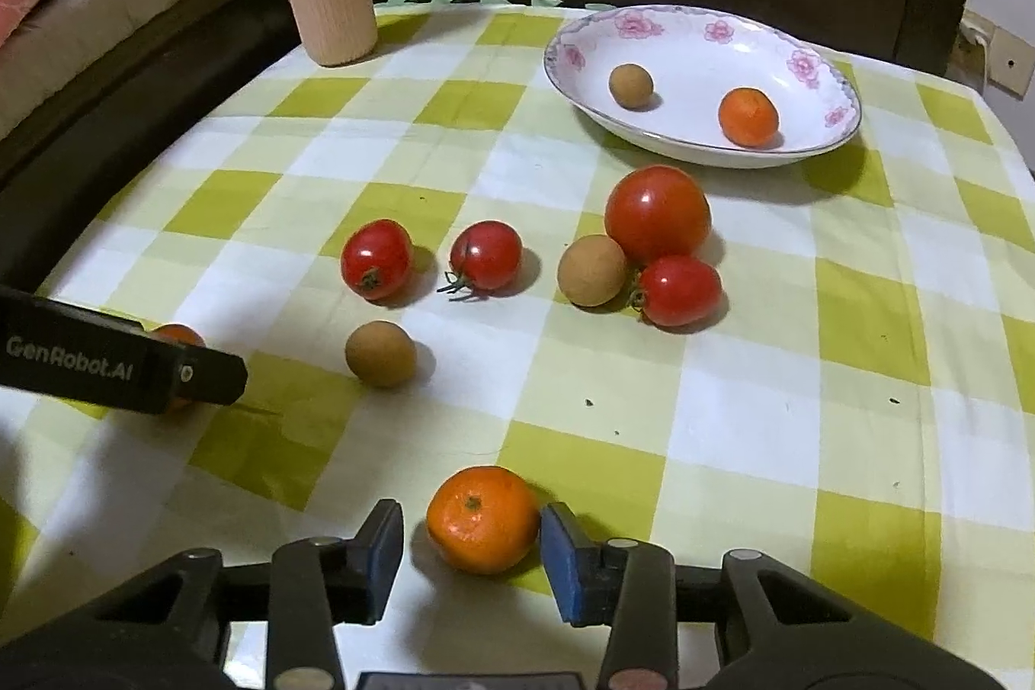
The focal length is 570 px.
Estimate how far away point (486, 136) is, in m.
0.298
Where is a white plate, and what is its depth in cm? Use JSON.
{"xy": [695, 55], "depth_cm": 31.1}
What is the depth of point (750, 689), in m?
0.052
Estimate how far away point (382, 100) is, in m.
0.333
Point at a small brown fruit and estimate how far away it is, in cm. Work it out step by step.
Location: (382, 354)
Opposite edges: (356, 329), (407, 380)
Span in the image = √((407 − 356)² + (380 − 329)²) = 72 px
Real span ≈ 2.7 cm
Distance from the camera = focal length × real span ÷ span in the image = 570 × 2.7 ÷ 72 = 21.4 cm
